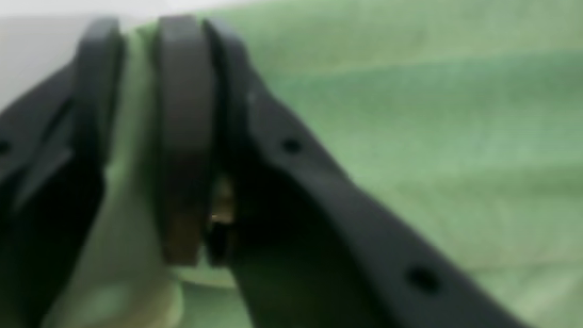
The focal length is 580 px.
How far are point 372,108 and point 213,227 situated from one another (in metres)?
0.047

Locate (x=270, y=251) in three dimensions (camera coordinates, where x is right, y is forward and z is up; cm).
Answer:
(-0.4, 8.9, -1.3)

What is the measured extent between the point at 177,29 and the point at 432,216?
2.84 inches

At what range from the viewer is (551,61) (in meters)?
0.138

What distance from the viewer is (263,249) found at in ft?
0.297

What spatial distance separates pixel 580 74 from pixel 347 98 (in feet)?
0.171

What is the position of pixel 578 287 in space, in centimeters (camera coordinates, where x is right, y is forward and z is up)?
(6.4, 15.7, -2.7)

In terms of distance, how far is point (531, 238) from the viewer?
5.78 inches

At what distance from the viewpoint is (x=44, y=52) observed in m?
0.116

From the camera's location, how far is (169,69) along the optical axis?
93 mm

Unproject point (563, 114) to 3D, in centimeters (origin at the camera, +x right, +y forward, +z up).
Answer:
(5.8, 14.3, 1.2)

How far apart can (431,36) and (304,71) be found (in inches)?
1.07

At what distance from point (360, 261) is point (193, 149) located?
0.034 meters

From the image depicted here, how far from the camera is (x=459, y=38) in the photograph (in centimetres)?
12.9

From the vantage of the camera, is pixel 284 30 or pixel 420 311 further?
pixel 284 30

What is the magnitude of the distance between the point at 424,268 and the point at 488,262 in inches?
3.18

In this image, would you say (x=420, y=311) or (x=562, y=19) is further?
(x=562, y=19)

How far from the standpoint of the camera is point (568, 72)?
140 millimetres

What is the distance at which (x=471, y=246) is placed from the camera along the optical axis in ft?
0.469

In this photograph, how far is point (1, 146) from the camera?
8.1cm
